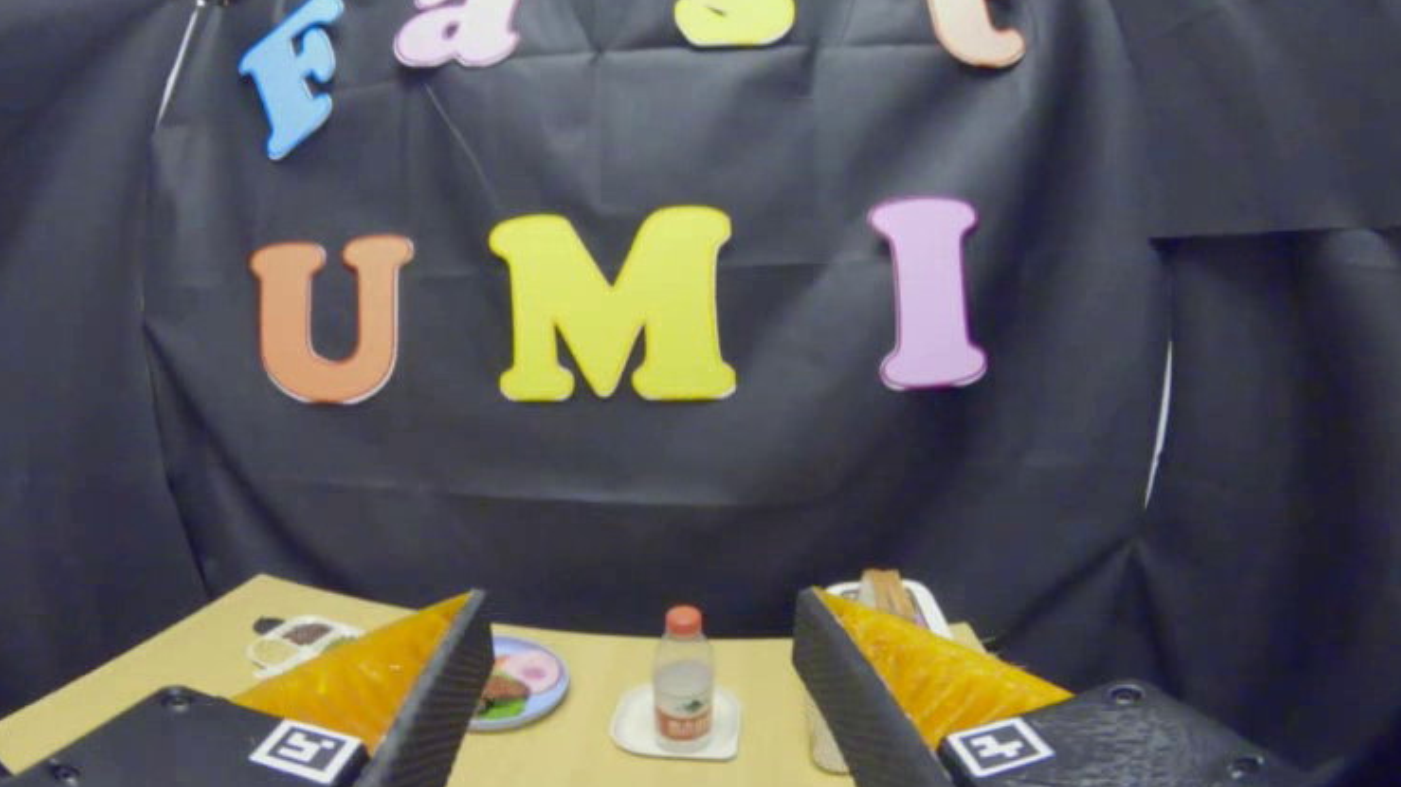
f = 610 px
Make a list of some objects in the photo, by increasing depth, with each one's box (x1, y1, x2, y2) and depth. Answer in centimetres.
1. clear plastic bottle: [652, 605, 715, 749]; 46.7 cm
2. colourful round plate: [470, 635, 571, 732]; 62.7 cm
3. purple foam letter: [868, 197, 986, 391]; 81.0 cm
4. yellow foam letter: [489, 207, 736, 402]; 87.3 cm
5. orange foam letter: [250, 235, 413, 404]; 91.7 cm

